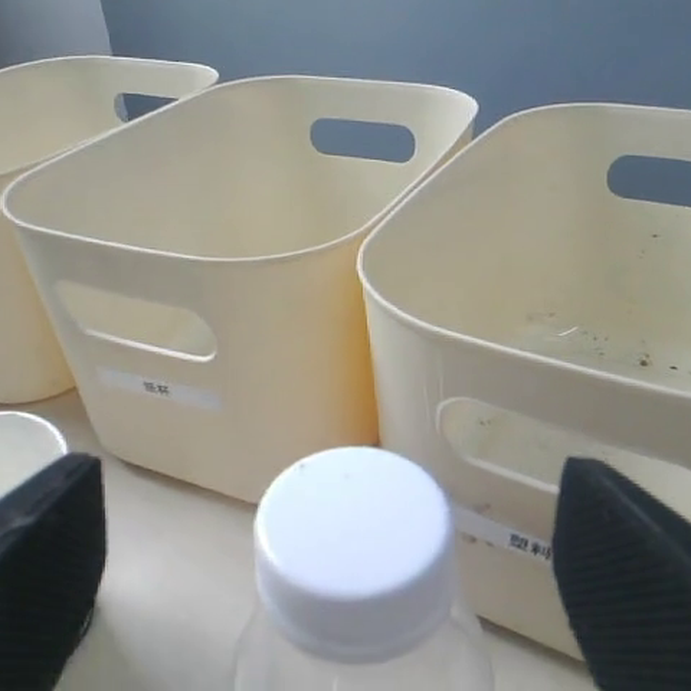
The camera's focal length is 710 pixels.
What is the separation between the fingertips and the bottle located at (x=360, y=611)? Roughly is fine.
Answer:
Around 2 centimeters.
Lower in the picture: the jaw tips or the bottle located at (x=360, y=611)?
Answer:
The bottle located at (x=360, y=611).
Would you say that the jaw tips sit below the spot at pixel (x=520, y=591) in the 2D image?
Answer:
No.
